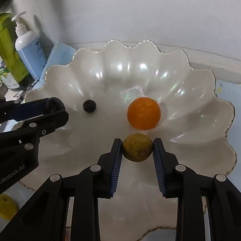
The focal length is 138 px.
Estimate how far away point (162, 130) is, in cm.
18.9
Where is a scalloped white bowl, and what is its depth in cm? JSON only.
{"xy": [202, 94], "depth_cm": 17.4}
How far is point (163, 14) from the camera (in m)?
0.190
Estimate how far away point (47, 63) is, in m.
0.268
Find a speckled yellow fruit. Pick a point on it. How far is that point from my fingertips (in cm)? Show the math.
Where the fingertips would meet: pixel (138, 142), depth ≈ 12.9 cm
Speckled yellow fruit: pixel (137, 150), depth ≈ 10.5 cm
Forward = object depth - fingertip depth = 10.5 - 12.9 = -2.4 cm
Right of the fingertips ≈ -0.1 cm
Down from the fingertips ≈ 0.0 cm
Total distance = √(forward² + right² + down²) = √((-2.4)² + (-0.1)² + 0.0²) = 2.4 cm
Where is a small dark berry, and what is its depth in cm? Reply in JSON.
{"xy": [89, 105], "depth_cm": 20.9}
